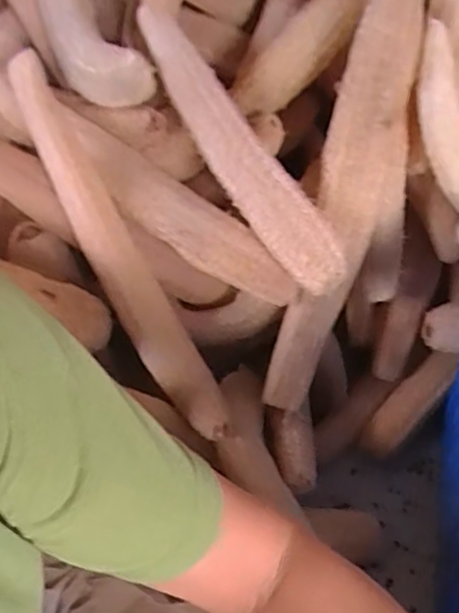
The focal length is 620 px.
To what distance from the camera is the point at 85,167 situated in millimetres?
711

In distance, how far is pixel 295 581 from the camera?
313 mm

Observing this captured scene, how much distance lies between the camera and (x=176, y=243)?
77.6 centimetres

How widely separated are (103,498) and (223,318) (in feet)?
1.997

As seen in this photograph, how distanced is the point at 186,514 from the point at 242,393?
2.007 ft

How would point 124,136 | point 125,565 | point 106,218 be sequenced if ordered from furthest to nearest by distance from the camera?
point 124,136 > point 106,218 > point 125,565

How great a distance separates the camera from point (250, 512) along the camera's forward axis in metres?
0.326

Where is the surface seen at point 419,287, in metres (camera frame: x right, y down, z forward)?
(0.296, -0.029, 0.953)

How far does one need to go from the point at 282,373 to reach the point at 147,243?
0.828 ft

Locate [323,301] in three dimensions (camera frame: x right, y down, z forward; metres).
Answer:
(0.126, -0.006, 0.826)

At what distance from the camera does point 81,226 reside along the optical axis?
750 mm

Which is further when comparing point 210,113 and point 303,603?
point 210,113

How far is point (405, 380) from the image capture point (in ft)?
3.183

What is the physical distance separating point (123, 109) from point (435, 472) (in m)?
0.709

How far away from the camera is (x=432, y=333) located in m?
0.958

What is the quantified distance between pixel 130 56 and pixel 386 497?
727 millimetres

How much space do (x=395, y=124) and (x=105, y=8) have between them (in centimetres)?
47.2

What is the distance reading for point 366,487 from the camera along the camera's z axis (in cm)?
95.4

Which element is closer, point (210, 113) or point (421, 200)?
point (210, 113)

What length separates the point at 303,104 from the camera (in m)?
1.065

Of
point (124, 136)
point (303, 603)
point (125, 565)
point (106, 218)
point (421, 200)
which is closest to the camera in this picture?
point (125, 565)

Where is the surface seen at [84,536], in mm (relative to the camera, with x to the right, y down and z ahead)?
(-62, 99, 264)
